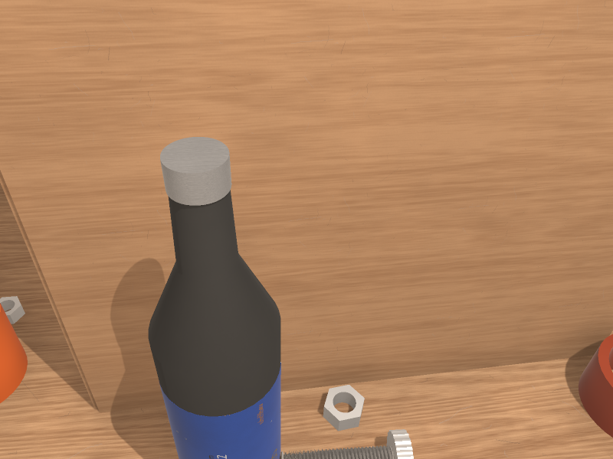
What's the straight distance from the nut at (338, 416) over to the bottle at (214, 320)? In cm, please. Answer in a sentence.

The distance from the nut at (338, 416) to the bottle at (214, 320) is 22.6 cm.

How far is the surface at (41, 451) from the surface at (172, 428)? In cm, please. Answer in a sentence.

The surface at (172, 428) lies at a distance from the surface at (41, 451) of about 17.3 cm.

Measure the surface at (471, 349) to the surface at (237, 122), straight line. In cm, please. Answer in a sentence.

The actual distance between the surface at (471, 349) and the surface at (237, 122) is close to 31.9 cm.

